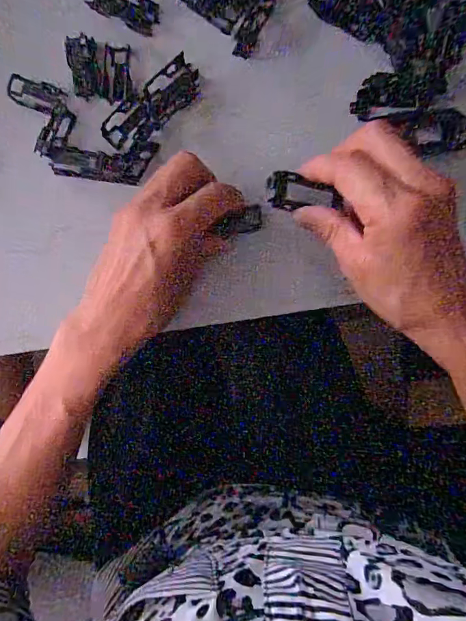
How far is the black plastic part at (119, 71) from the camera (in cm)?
30.3
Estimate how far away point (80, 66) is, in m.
0.301
